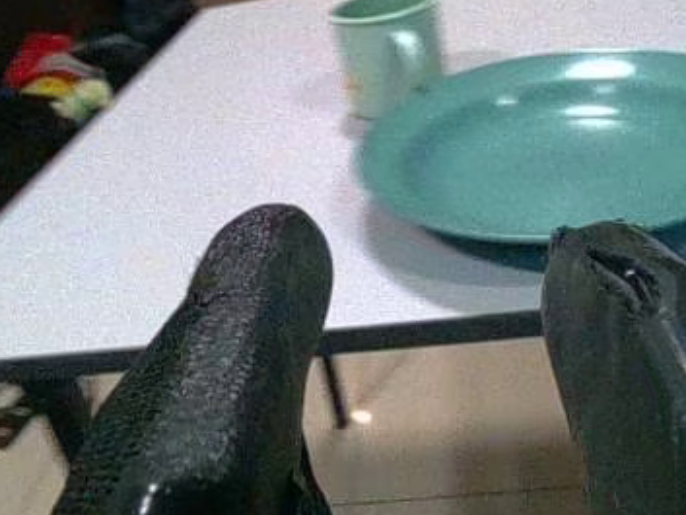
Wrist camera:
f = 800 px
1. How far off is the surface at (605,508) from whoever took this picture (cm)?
8.3 centimetres
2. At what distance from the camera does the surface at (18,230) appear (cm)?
52.8 centimetres
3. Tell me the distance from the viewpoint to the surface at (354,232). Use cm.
42.2 centimetres
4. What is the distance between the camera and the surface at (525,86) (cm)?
48.5 centimetres
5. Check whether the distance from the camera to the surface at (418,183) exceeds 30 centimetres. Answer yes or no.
yes
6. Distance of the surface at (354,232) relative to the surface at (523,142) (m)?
0.116 metres
